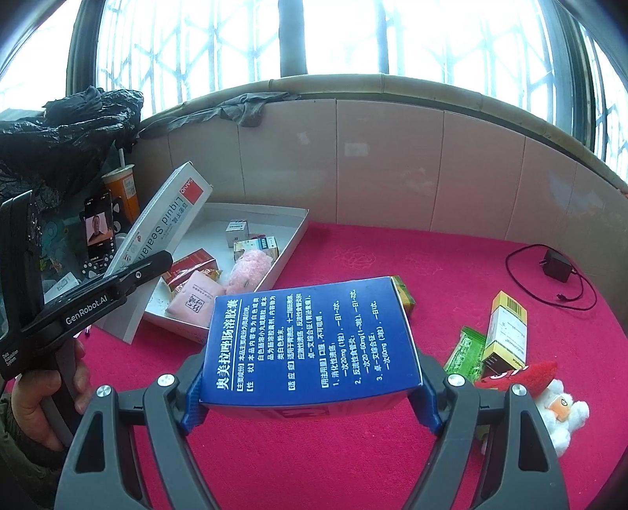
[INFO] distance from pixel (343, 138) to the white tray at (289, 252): 23.3 cm
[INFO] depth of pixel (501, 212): 39.1 cm
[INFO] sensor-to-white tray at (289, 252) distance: 36.6 cm
